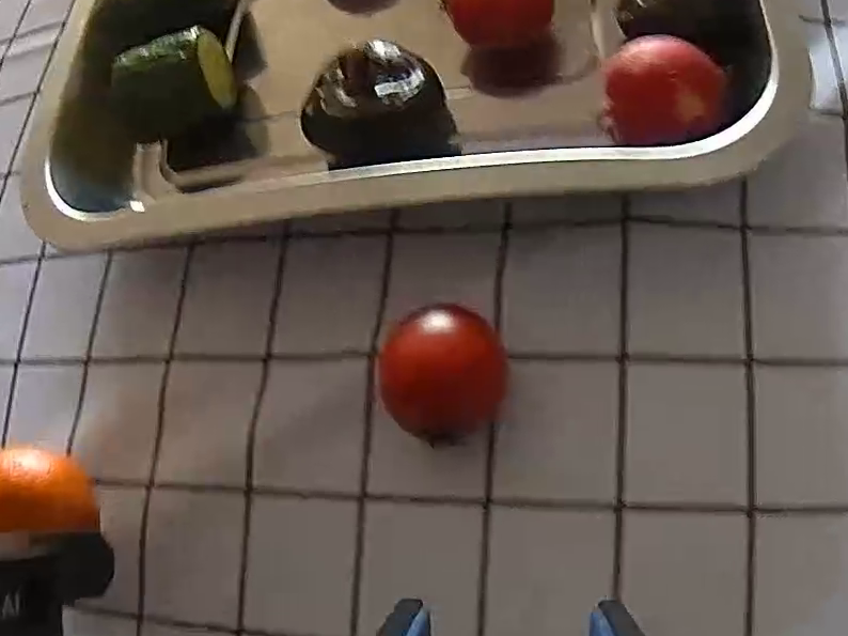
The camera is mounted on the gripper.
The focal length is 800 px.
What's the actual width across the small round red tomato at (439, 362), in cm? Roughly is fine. 3cm
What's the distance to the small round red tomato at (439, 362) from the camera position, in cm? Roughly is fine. 20cm
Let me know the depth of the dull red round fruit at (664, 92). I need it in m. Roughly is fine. 0.20m
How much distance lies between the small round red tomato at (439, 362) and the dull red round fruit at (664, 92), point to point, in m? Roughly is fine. 0.10m
